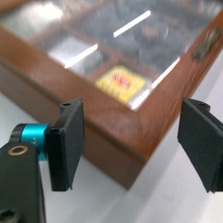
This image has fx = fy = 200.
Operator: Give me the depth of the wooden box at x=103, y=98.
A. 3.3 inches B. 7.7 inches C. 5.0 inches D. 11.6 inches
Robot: C
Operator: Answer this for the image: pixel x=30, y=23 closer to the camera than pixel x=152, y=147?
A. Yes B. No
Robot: B
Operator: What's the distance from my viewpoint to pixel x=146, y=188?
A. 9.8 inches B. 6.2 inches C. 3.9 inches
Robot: B
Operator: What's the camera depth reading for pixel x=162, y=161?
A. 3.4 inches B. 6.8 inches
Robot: B
